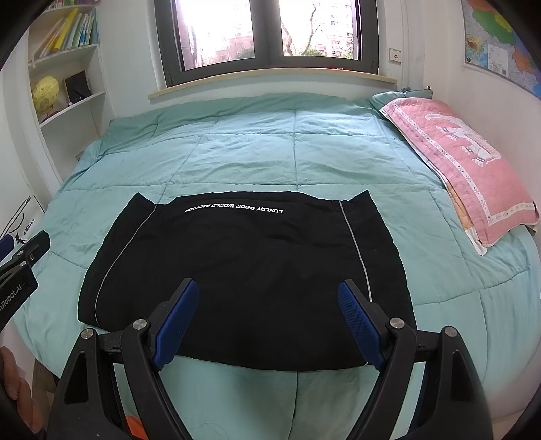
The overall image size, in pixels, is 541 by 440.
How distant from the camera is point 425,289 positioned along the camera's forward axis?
0.269m

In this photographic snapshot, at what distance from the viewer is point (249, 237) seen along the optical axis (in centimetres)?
29.8

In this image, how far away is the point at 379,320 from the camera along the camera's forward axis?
76 millimetres

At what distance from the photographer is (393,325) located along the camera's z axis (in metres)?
0.069

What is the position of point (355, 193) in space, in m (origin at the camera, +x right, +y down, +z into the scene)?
(0.205, -0.077, 0.471)

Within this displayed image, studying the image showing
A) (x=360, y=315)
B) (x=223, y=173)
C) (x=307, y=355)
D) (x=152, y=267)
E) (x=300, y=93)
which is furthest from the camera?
(x=300, y=93)

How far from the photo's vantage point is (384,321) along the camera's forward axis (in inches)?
2.93

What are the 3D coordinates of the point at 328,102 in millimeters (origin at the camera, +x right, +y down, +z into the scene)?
(279, -586, 847)

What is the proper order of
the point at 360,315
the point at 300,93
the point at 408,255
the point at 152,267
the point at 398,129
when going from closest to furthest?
the point at 360,315 < the point at 152,267 < the point at 408,255 < the point at 398,129 < the point at 300,93

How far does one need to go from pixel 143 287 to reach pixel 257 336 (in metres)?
0.168

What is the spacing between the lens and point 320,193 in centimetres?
48.7

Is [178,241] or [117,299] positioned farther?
[178,241]

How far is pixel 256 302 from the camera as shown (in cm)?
23.2

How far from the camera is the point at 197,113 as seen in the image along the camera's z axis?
35.44 inches

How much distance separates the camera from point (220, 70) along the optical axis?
89.0cm

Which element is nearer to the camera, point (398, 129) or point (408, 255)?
point (408, 255)

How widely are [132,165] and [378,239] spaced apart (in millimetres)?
859

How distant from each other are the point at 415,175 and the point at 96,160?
1392 mm

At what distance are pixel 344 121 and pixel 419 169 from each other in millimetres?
389

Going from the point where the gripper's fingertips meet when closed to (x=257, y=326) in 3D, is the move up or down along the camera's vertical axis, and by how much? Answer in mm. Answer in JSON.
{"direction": "down", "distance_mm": 77}

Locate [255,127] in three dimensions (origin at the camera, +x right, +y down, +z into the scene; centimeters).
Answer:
(-5.9, -39.6, 78.3)

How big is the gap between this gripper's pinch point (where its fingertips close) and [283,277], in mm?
129

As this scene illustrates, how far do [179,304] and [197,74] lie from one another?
4.126ft

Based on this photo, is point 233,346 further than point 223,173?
No

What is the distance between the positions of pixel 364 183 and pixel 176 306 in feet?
1.703

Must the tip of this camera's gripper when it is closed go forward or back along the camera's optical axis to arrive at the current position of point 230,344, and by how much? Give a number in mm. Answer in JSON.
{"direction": "forward", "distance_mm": 81}

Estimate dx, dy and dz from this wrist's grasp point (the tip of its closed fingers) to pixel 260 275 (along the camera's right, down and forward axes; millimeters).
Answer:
(-13, 25, 127)
